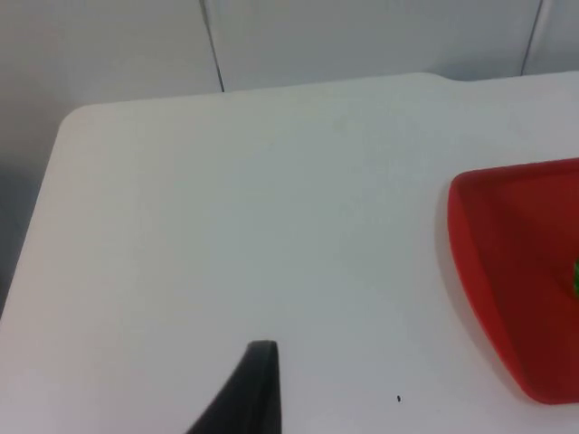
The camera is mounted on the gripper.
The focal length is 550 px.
Comparing the spot at <505, 69> with the spot at <162, 259>, the object at greater depth is the spot at <505, 69>.
Going straight from the spot at <335, 205> to the spot at <561, 292> covers twenty-three centimetres.
For the spot at <561, 292> versus the spot at <384, 197>, the deeper object is the spot at <384, 197>.
Measured in 3D, the distance from the spot at <431, 419> to the spot at <505, 69> is forty-nine centimetres.
The depth of the spot at <422, 415> is forty-six centimetres.
The distance between the lens and the spot at <335, 205> is sixty centimetres.
